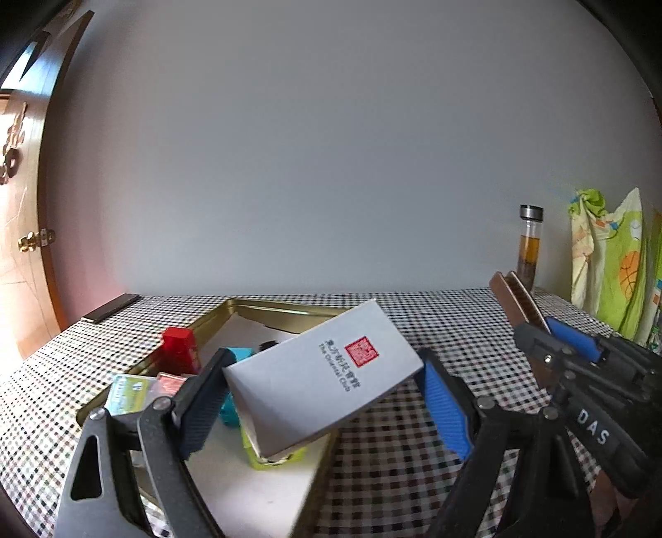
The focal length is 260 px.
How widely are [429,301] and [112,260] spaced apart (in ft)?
2.599

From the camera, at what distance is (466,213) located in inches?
18.65

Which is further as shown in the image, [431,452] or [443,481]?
[431,452]

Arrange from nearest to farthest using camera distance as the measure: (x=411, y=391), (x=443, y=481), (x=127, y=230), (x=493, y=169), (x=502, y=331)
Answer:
(x=443, y=481)
(x=411, y=391)
(x=502, y=331)
(x=493, y=169)
(x=127, y=230)

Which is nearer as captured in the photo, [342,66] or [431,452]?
[431,452]

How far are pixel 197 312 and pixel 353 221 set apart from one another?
348mm

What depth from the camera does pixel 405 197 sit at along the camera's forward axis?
18.47 inches

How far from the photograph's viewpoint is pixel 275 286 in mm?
529

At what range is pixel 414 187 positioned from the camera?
18.20 inches

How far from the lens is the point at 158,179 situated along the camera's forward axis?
1.505 ft

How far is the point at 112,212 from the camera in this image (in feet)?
1.565

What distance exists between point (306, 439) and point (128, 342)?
37.8 cm

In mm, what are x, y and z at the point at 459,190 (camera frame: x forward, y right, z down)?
(459, 288, -198)

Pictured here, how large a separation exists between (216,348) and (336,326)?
0.238 m

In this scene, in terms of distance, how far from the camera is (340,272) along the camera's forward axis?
1.699 feet

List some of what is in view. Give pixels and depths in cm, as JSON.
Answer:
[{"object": "gold tin", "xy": [265, 306], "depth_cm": 34.5}, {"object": "white card box", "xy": [323, 377], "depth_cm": 9.7}]

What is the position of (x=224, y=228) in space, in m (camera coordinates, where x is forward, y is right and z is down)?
(0.494, -0.208, -0.114)

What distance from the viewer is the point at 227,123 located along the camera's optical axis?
42.6 centimetres
